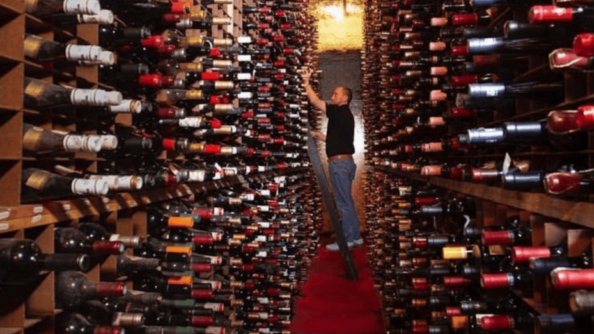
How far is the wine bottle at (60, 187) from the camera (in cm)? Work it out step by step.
Opposite edges: (22, 185), (109, 185)
True span ≈ 17.8 cm
Span in the image = 109 − 22 = 87 px
Focal length ≈ 630 px
Distance from the camera = focal length × true span ÷ span in the image = 630 × 17.8 ÷ 87 = 128.9 cm
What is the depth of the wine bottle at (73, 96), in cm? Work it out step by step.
Opposite edges: (24, 88), (120, 103)
True span ≈ 20.3 cm
Span in the image = √((120 − 24)² + (103 − 88)²) = 97 px
Distance from the camera = focal length × true span ÷ span in the image = 630 × 20.3 ÷ 97 = 131.8 cm
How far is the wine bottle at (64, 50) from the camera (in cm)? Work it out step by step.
Opposite edges: (23, 45), (116, 61)
True span ≈ 19.6 cm
Span in the image = √((116 − 23)² + (61 − 45)²) = 94 px
Distance from the camera = focal length × true span ÷ span in the image = 630 × 19.6 ÷ 94 = 131.4 cm
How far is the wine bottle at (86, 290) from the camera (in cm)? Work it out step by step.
Opposite edges: (55, 299), (127, 285)
True span ≈ 15.9 cm
Span in the image = √((127 − 55)² + (299 − 285)²) = 73 px
Distance from the camera = focal length × true span ÷ span in the image = 630 × 15.9 ÷ 73 = 137.2 cm
